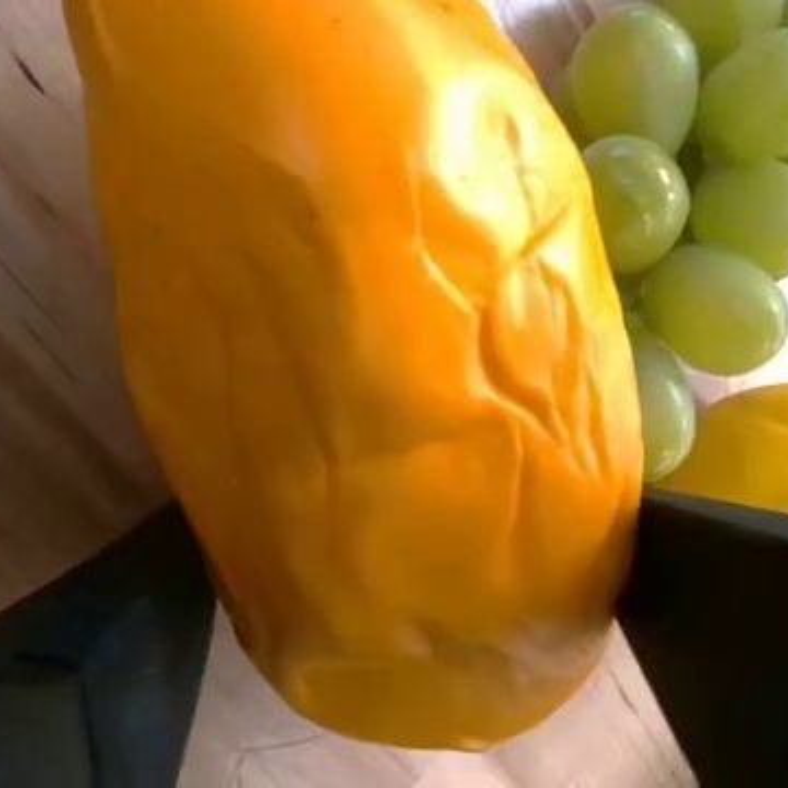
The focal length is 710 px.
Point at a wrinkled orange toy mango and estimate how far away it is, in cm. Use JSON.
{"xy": [375, 349], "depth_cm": 6.4}
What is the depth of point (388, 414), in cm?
6.6
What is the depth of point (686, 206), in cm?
9.9
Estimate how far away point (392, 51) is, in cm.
6.1
